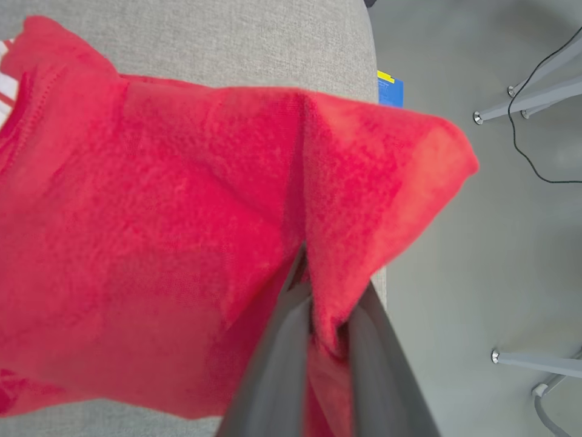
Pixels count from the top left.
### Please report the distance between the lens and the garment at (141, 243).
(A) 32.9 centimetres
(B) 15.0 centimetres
(B)

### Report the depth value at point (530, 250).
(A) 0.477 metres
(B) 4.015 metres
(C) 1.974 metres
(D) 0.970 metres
(D)

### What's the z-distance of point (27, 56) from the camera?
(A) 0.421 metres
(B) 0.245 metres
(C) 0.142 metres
(C)

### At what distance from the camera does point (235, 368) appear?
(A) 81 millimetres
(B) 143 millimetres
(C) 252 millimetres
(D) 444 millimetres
(B)

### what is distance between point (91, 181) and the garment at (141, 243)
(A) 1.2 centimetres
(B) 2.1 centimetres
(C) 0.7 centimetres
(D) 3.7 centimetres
(D)

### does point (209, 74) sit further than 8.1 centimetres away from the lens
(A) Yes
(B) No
(A)

